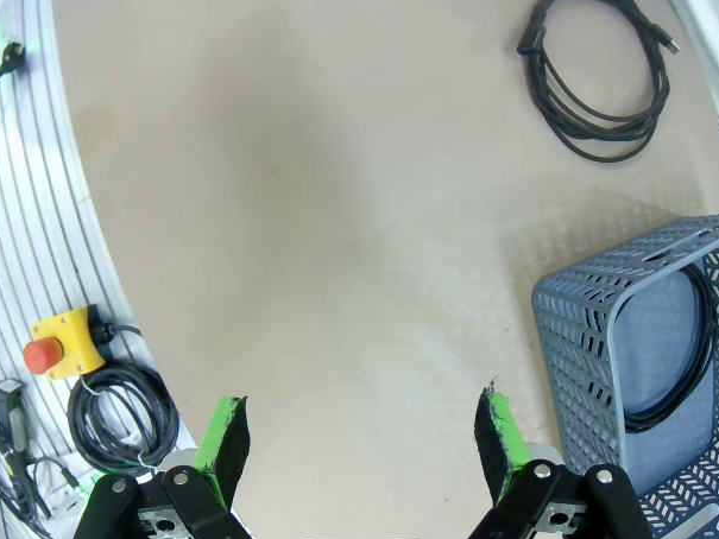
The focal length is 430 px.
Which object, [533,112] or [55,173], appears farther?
[55,173]

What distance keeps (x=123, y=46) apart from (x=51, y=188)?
250 millimetres

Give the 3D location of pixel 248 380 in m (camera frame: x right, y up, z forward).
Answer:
(-0.087, -0.087, 0.323)

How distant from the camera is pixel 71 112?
0.968 ft

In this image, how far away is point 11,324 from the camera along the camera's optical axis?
44.9cm

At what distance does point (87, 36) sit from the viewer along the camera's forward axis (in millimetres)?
287

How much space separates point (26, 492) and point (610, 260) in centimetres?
75.2

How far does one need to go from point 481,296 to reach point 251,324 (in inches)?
7.05

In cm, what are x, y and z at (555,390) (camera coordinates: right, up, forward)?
(16.2, -9.9, 32.0)

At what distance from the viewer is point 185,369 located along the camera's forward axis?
1.052 feet

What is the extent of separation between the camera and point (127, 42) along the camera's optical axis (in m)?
0.291

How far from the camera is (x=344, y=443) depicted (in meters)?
0.332

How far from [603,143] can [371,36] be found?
0.212m

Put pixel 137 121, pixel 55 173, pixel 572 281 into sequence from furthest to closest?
pixel 55 173
pixel 137 121
pixel 572 281

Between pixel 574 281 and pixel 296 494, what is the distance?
285 millimetres

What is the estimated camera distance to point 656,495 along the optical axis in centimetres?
33.8

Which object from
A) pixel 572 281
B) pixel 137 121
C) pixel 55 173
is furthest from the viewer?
pixel 55 173

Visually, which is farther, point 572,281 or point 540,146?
point 540,146

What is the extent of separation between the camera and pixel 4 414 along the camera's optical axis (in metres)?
0.420

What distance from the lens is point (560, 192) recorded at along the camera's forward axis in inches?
12.56

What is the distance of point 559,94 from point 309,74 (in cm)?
20.3

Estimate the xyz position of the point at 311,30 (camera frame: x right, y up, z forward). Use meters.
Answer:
(-0.037, 0.187, 0.298)

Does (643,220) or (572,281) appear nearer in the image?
(572,281)
